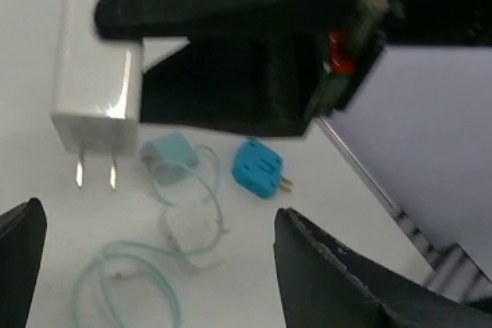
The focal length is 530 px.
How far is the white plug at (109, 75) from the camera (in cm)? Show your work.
Physical size ≈ 2.7 cm
Endpoints: (56, 71), (142, 78)
Size in pixels = √((142 − 56)² + (78 − 71)²) = 86 px
Distance from the camera = focal length × physical size ÷ size in pixels = 530 × 2.7 ÷ 86 = 16.6 cm
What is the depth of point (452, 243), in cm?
73.3
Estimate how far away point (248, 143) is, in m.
0.605
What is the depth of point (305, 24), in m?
0.165
